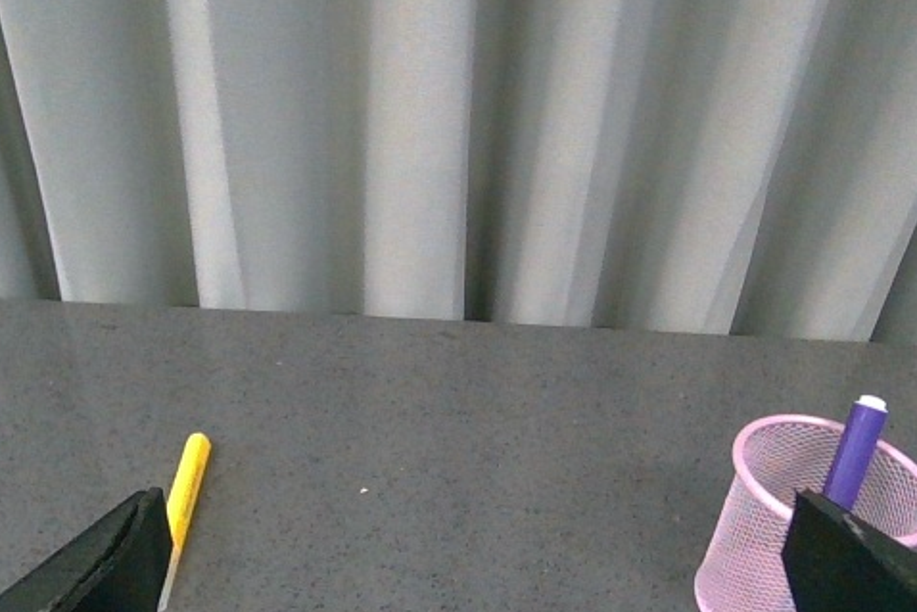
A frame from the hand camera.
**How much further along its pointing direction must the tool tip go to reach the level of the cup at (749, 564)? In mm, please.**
Roughly 188 millimetres.

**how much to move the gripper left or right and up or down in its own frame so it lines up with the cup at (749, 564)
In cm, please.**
Go 15.8 centimetres right and 19.6 centimetres down.

